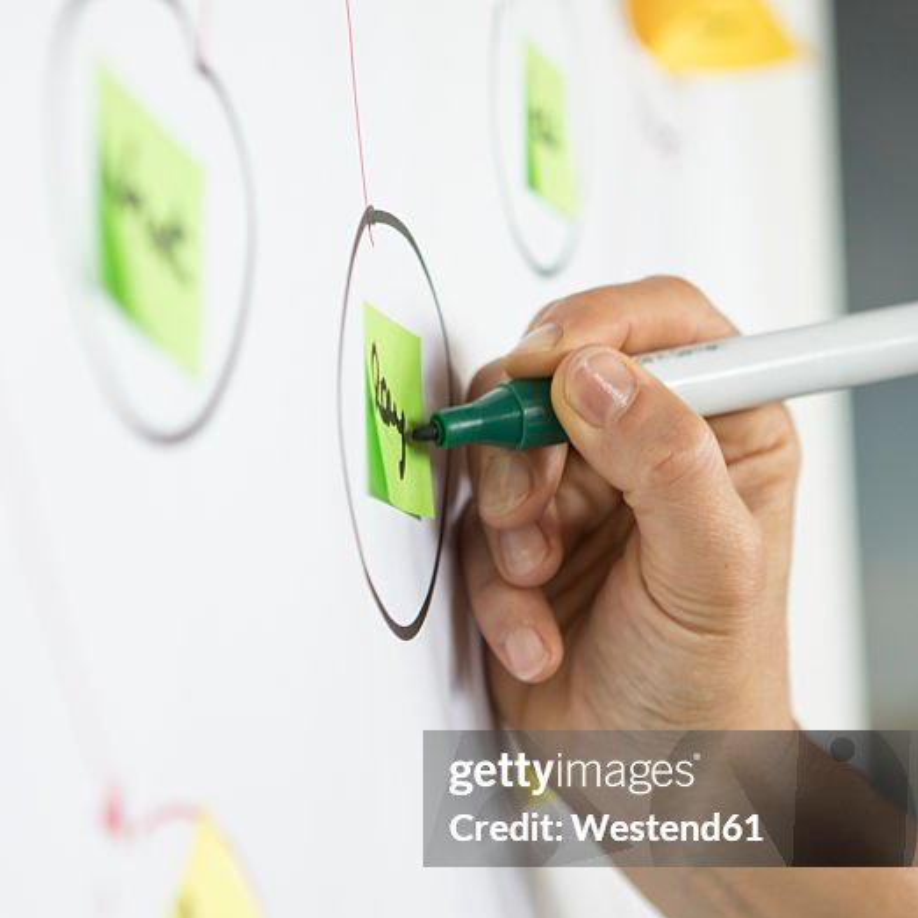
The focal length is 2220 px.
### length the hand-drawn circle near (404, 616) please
Roughly 0.110m at its longest.

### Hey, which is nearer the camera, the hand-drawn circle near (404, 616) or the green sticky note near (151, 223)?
That's the green sticky note.

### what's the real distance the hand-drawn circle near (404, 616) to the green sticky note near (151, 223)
That's roughly 0.145m.

